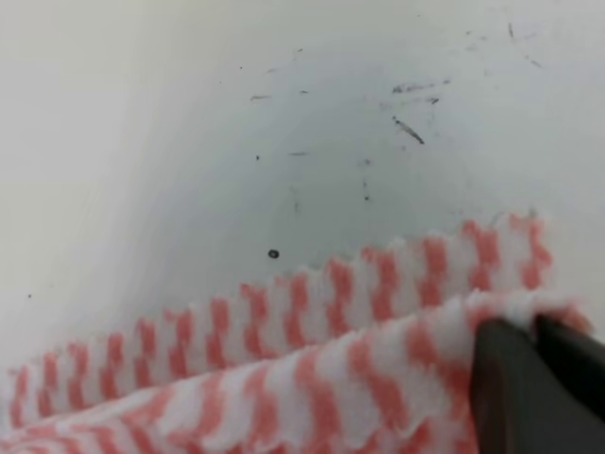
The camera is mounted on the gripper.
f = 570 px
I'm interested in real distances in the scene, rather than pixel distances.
Euclidean the point at 560,187–the point at 121,269: 5.6 inches
distance camera to the point at 181,61: 8.2 inches
the point at 121,269 depth from viewpoint: 7.9 inches
Euclidean distance the point at 437,73 to the point at 580,246: 2.5 inches
straight-line distance the point at 284,48 to the point at 436,141: 2.5 inches
